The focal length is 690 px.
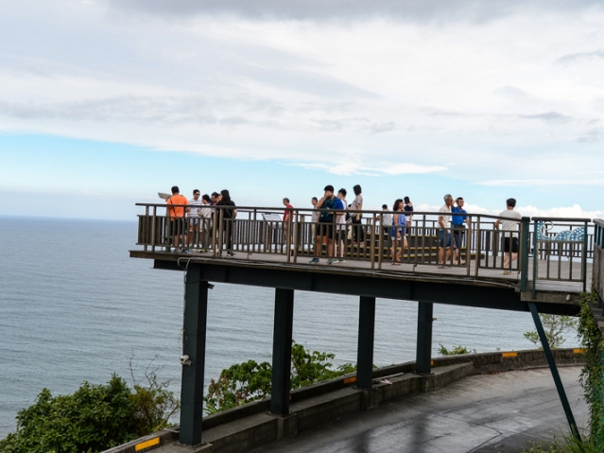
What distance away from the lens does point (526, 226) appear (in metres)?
12.2

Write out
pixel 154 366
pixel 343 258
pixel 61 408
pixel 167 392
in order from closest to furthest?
pixel 343 258 < pixel 61 408 < pixel 167 392 < pixel 154 366

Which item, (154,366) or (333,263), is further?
(154,366)

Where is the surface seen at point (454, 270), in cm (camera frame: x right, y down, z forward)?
(321, 92, 1460)

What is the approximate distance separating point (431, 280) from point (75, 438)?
1319 cm

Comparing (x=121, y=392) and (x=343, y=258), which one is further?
(x=121, y=392)

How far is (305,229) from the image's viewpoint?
600 inches

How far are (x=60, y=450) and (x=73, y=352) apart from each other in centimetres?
5000

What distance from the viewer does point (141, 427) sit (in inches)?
906

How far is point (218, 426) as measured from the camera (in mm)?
17196

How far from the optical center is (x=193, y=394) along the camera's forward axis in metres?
16.2

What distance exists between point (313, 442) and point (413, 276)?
6.29 meters

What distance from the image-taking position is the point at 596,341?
10.4 metres

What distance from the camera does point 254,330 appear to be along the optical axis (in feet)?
261

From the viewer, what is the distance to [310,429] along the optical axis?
1869 cm

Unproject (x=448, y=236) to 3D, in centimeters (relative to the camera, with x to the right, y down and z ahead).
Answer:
(380, 27, 1794)

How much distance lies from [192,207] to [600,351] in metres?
10.1

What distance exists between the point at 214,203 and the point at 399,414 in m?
8.24

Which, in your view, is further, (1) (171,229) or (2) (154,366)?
(2) (154,366)

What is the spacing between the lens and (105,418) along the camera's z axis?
21338 mm

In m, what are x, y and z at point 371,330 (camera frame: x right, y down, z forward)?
(2.04, 3.07, 20.43)

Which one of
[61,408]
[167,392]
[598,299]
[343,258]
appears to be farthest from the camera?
[167,392]

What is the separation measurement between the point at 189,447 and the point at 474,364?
13.9 m
